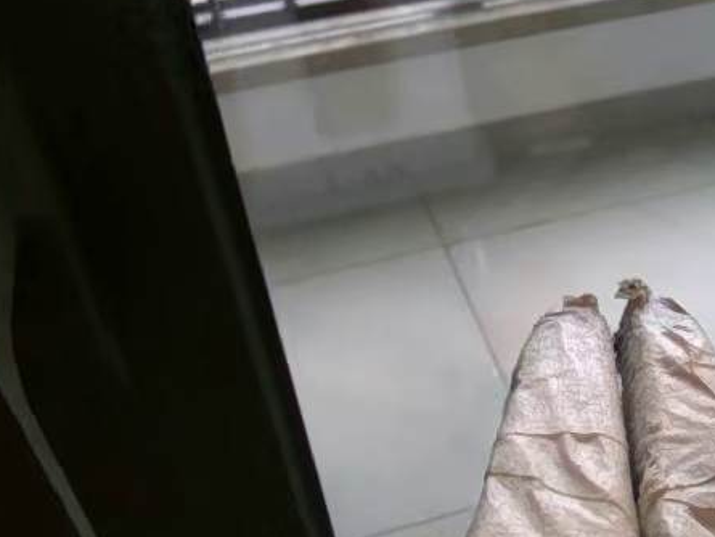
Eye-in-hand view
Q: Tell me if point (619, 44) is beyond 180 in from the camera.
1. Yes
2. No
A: 2.
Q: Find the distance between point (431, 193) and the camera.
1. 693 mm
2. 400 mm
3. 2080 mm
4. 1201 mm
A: 3.
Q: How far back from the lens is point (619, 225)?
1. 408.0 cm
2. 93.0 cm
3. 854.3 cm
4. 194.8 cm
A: 4.
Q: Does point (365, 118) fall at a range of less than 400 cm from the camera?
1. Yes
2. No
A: 1.
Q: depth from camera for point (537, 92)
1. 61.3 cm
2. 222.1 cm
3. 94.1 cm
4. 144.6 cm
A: 2.
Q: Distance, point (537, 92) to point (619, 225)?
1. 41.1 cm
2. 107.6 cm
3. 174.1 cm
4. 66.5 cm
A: 1.
